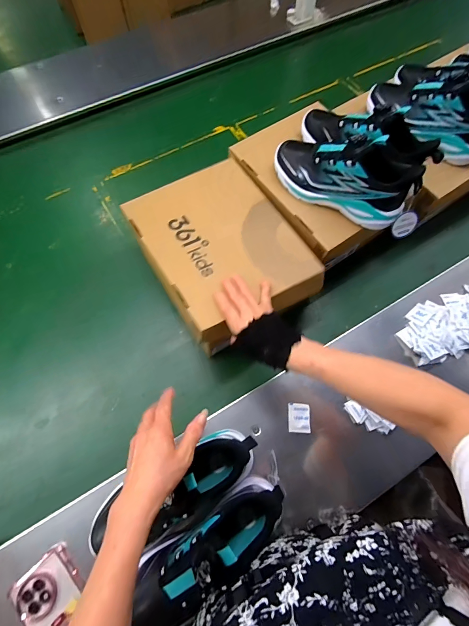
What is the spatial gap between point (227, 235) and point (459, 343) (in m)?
0.450

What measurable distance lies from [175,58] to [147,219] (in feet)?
7.532

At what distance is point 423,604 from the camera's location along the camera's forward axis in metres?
0.189

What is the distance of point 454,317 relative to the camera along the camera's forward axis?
0.578m

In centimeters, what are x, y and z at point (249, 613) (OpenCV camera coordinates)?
(1.1, 22.3, 23.4)

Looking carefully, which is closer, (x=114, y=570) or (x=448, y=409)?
(x=114, y=570)

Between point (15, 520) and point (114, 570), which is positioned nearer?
point (114, 570)

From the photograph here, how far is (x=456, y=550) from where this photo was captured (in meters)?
0.202

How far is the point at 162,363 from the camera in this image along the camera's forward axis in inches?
22.97

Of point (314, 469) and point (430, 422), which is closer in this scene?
point (430, 422)

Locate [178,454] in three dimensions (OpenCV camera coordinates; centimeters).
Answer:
(-6.3, 15.9, 35.3)

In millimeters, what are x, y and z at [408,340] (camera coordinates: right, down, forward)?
(314, 50, 570)

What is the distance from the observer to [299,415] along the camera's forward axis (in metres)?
0.524

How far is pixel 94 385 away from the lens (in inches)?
22.42

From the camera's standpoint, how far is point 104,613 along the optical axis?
0.857ft

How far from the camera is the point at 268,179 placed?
0.601 m

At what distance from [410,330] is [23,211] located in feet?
2.800

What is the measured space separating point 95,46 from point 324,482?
7.530ft

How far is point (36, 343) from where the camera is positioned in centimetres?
62.5

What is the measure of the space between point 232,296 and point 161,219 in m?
0.205

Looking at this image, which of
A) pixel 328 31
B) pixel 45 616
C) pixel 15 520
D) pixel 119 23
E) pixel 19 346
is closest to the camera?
pixel 45 616

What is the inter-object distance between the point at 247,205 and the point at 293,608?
0.541m

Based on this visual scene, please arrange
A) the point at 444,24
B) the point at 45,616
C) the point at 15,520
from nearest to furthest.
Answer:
the point at 45,616
the point at 15,520
the point at 444,24
